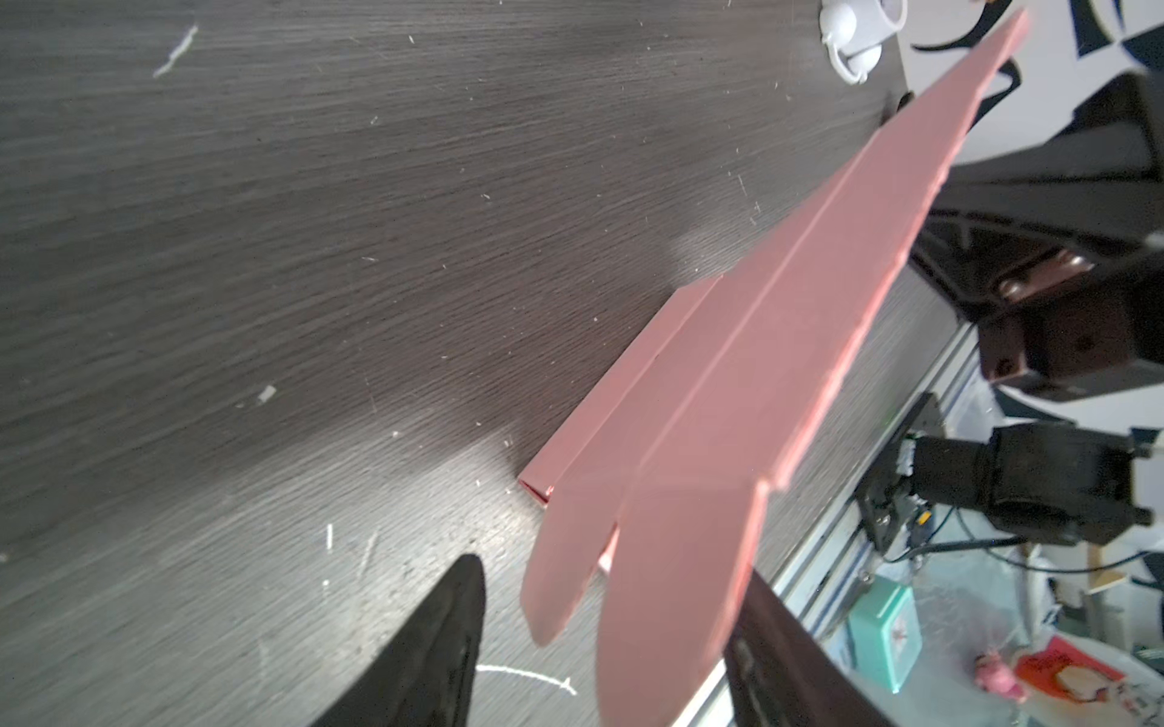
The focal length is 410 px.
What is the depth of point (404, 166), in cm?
18.2
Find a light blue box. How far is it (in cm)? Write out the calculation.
Location: (883, 617)
Opposite edges: (862, 674), (910, 587)
Apparent size = sqrt((910 - 862)^2 + (674 - 587)^2) = 99 px
True size ≈ 8.2 cm
Distance from the camera = focal length * true size / apparent size = 410 * 8.2 / 99 = 34.0 cm
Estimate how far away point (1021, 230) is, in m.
0.141
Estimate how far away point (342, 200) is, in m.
0.168
